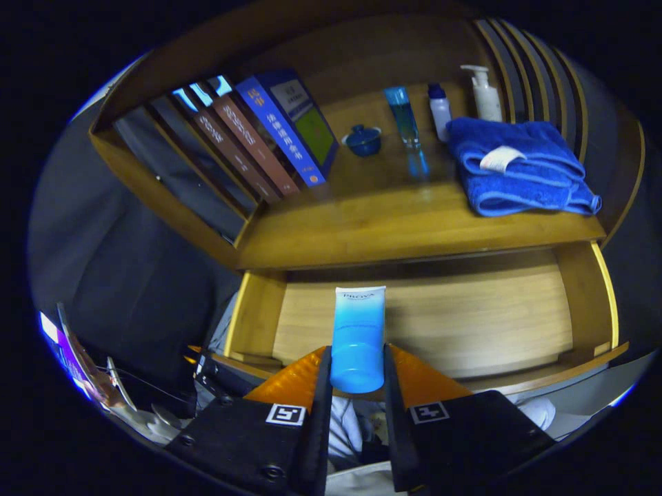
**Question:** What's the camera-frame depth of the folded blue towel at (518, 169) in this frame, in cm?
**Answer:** 16.2 cm, roughly.

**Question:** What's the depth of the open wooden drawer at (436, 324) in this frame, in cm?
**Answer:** 27.6 cm, roughly.

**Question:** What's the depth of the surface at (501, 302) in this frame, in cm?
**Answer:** 24.0 cm, roughly.

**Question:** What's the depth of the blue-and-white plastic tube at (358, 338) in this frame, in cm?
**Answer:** 12.4 cm, roughly.

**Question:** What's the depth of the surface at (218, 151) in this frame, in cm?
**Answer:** 32.0 cm, roughly.

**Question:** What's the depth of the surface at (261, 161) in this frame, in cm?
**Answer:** 35.6 cm, roughly.

